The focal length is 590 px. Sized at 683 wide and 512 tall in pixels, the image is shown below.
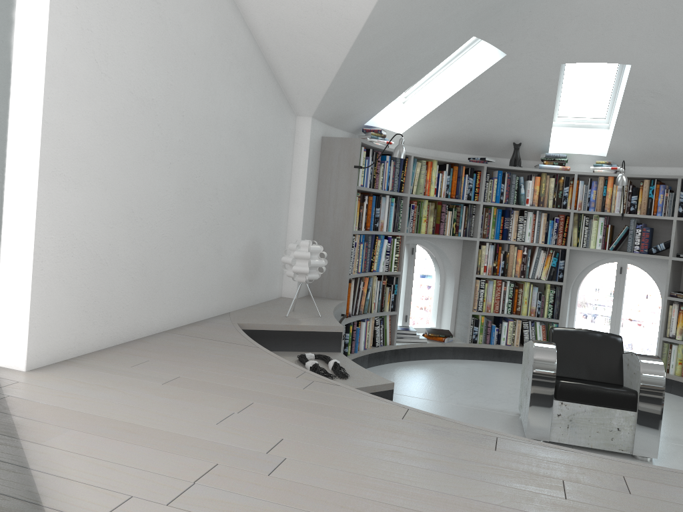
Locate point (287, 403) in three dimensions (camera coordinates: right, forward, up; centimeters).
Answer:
(-21, 227, -63)

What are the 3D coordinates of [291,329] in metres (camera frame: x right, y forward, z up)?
(-0.32, 3.76, -0.58)

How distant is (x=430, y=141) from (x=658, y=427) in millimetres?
3402

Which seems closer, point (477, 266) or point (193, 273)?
point (193, 273)

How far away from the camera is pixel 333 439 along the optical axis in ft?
6.39

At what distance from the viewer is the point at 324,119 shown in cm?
495

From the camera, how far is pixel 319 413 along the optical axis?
2188mm

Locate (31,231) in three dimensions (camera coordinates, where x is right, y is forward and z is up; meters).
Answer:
(-1.23, 2.34, 0.03)

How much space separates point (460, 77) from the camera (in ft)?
17.8

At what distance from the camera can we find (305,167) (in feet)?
15.7

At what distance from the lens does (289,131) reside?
4676mm

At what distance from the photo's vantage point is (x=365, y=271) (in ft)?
17.5

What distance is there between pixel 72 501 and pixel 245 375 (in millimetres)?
1174

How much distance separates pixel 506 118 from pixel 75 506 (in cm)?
538

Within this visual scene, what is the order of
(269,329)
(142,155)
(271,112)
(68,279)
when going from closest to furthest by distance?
(68,279) < (142,155) < (269,329) < (271,112)

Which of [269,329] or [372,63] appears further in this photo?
[372,63]

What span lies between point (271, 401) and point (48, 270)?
1.07m

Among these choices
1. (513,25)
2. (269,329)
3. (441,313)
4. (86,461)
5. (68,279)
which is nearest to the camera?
(86,461)

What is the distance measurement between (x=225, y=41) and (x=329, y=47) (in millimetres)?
694

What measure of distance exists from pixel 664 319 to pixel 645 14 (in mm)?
2806

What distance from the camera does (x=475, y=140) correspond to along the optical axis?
620 centimetres

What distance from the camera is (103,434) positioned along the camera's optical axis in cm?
183

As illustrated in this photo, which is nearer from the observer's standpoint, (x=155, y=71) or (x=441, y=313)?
(x=155, y=71)
